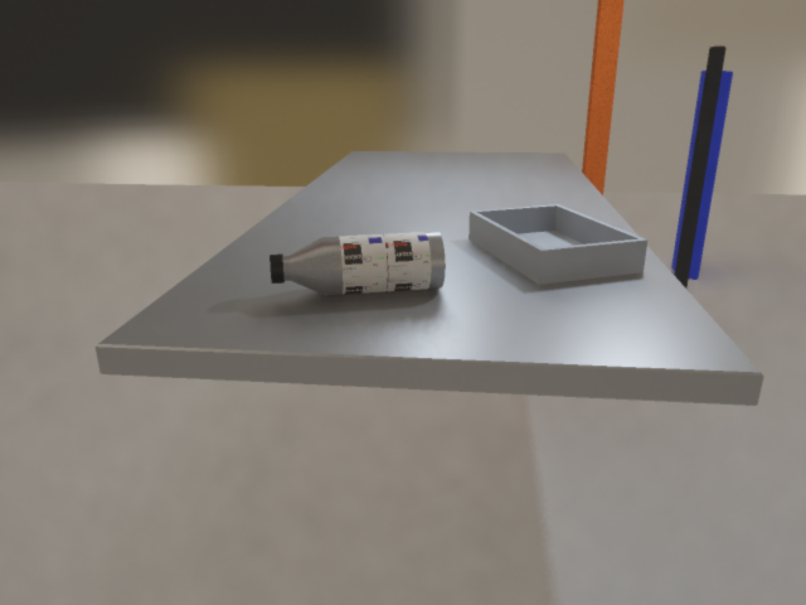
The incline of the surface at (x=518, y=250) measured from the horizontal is 90°.
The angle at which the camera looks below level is 21°.
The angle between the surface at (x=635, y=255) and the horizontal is 90°.
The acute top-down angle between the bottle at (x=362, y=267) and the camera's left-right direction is 9°.
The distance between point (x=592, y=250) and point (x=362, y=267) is 25.9 centimeters.
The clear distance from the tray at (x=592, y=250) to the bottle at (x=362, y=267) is 10.2 centimeters.
